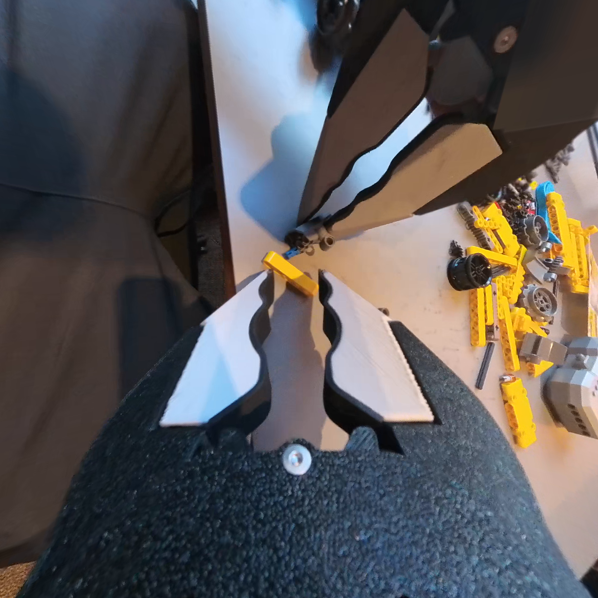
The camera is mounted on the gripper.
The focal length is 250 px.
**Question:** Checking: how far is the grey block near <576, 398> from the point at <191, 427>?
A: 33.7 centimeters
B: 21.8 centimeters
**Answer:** A

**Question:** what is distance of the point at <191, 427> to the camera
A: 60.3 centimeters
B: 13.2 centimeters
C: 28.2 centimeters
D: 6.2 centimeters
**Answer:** D

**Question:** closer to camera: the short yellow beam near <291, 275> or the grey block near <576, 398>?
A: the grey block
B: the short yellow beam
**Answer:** B

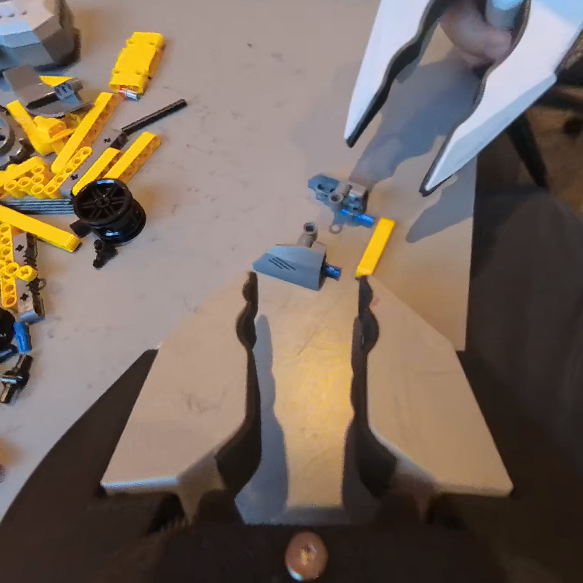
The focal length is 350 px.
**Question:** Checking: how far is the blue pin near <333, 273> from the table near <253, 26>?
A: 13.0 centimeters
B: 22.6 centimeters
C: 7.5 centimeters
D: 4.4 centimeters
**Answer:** B

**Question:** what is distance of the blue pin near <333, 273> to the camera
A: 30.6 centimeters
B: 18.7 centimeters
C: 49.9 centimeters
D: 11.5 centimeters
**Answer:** B

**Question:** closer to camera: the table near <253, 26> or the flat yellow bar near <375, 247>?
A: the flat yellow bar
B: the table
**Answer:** A

